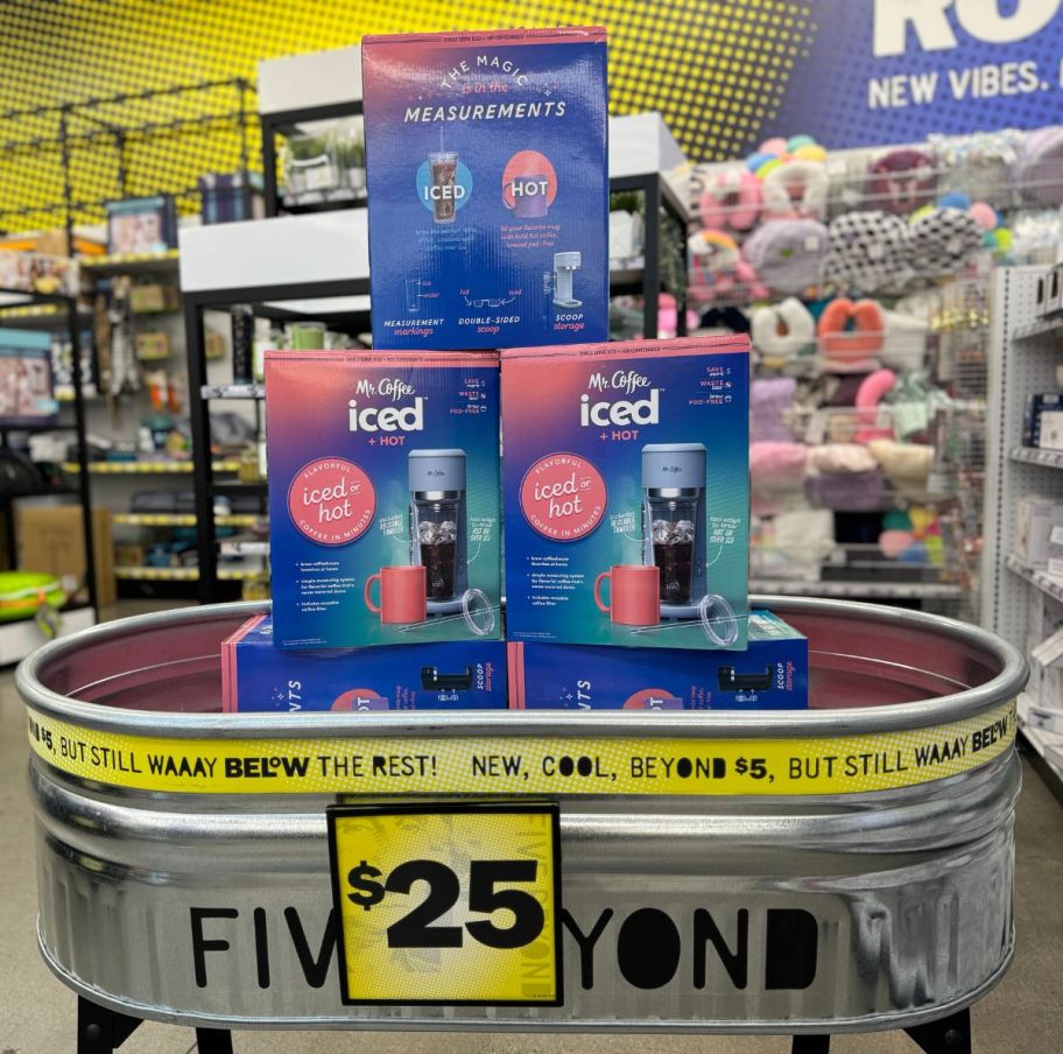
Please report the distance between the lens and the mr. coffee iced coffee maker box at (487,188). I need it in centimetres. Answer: Roughly 152.1 centimetres.
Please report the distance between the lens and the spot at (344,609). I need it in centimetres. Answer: Roughly 147.1 centimetres.
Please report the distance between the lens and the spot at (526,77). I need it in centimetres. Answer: Roughly 151.0 centimetres.
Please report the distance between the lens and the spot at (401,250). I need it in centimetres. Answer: Roughly 153.8 centimetres.
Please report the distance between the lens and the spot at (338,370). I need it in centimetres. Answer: Roughly 145.6 centimetres.
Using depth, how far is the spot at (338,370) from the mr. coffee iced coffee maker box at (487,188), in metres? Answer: It's about 0.256 metres.
